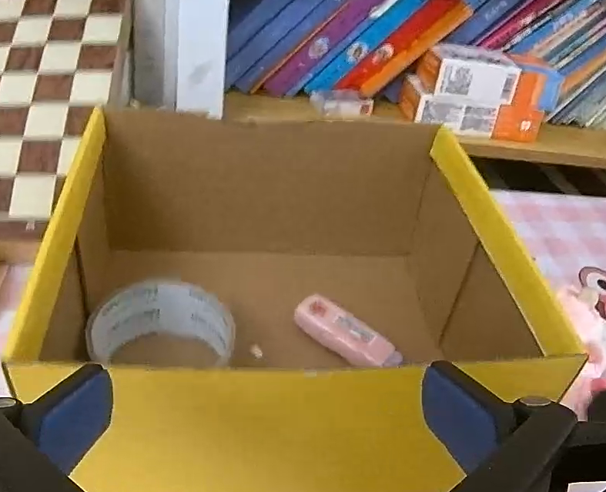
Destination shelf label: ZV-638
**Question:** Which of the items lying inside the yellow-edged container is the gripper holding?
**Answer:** None of them

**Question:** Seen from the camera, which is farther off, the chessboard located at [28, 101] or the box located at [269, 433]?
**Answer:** The chessboard.

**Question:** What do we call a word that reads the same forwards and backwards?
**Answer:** A palindrome

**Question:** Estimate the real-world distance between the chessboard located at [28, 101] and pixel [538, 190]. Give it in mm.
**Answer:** 625 millimetres.

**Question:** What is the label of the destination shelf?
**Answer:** ZV-638

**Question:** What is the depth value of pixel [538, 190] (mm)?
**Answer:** 727 millimetres.

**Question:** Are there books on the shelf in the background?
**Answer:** Yes, there are

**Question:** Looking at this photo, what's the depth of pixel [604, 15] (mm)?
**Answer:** 551 millimetres.

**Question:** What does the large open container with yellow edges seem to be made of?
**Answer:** It seems to be made of cardboard.

